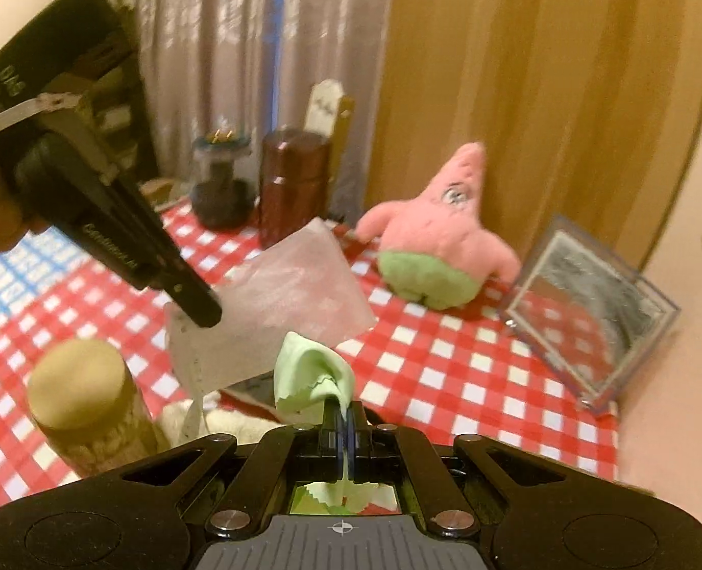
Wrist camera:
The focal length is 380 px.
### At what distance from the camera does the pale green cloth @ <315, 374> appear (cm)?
14.9

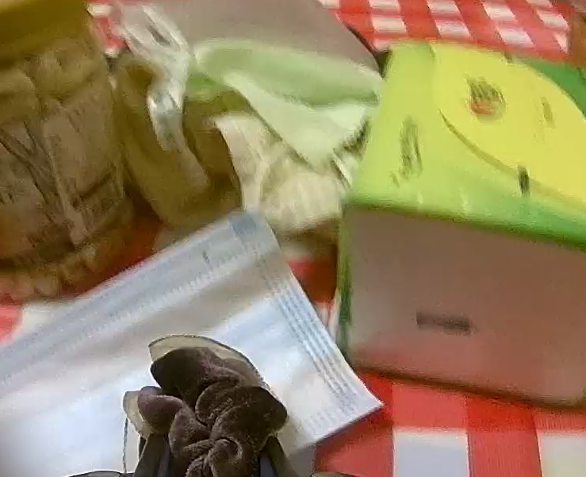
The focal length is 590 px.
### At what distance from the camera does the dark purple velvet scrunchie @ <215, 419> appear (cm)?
14.5

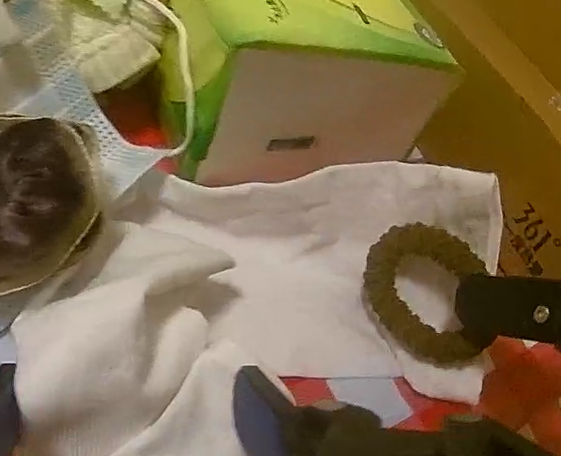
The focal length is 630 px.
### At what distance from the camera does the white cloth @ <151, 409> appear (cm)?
15.8

